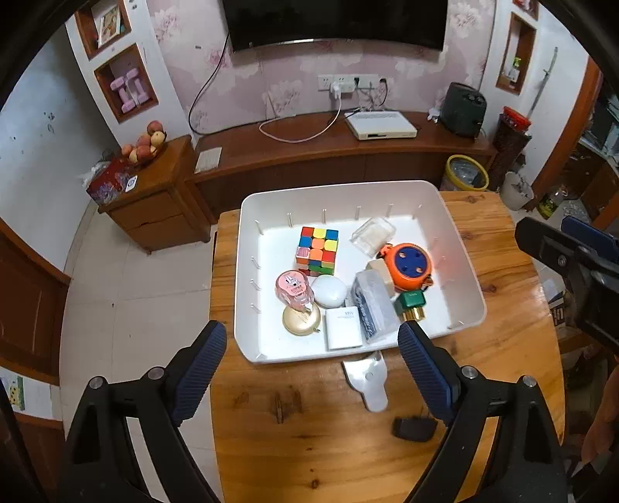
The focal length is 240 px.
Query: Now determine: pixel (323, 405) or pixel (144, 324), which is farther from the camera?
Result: pixel (144, 324)
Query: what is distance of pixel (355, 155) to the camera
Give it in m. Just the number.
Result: 1.01
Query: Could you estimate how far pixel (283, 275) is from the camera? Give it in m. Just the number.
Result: 0.35
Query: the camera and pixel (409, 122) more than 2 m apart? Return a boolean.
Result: false
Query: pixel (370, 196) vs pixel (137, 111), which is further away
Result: pixel (137, 111)
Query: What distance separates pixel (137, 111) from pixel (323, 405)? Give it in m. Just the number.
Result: 1.41
